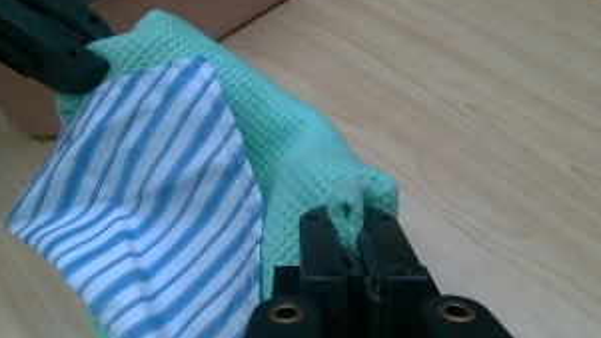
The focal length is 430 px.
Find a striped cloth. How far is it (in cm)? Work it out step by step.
Pixel: (138, 211)
Endpoints: (79, 294), (245, 152)
Apparent size = sqrt((245 - 79)^2 + (294 - 152)^2) = 218 px
Real size: about 6.0 cm
Distance from the camera = focal length * real size / apparent size = 430 * 6.0 / 218 = 11.8 cm
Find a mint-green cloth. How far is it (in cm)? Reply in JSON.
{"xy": [312, 175], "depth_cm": 10.8}
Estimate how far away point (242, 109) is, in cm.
13.5
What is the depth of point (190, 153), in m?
0.118
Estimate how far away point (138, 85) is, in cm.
11.9
